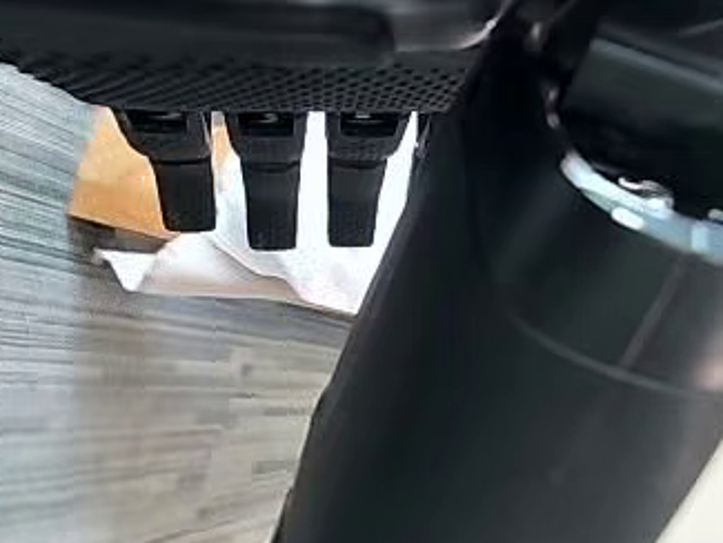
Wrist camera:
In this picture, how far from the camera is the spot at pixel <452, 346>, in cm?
approximately 7.1 cm

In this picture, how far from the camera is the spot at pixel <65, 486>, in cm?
approximately 82.2 cm

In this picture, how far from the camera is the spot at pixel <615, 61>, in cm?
approximately 6.6 cm

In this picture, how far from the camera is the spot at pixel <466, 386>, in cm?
approximately 7.1 cm

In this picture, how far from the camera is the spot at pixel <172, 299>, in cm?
approximately 89.5 cm

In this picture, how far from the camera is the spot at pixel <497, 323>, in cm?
approximately 6.8 cm

